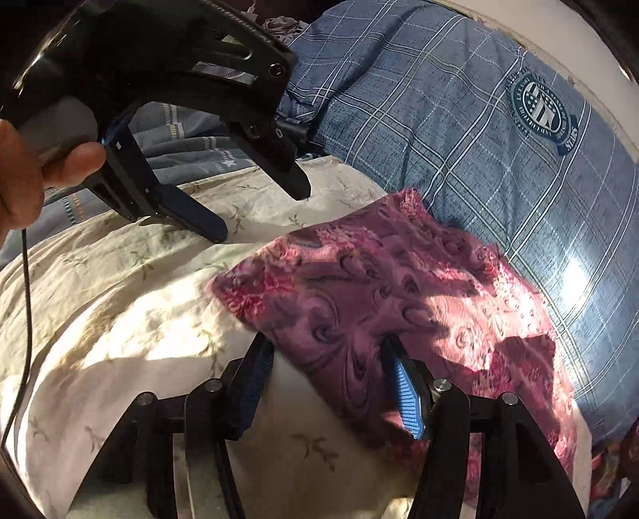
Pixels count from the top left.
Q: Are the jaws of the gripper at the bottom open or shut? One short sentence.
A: The jaws at the bottom are open.
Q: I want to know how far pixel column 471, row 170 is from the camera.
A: Estimated at 0.269 metres.
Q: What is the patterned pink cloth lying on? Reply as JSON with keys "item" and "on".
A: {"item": "patterned pink cloth", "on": "cream fabric"}
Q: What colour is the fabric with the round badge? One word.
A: Blue
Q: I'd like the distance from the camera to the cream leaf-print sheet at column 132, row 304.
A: Looks like 0.092 metres.
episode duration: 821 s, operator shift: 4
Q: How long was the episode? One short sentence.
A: The episode lasted 821 s.
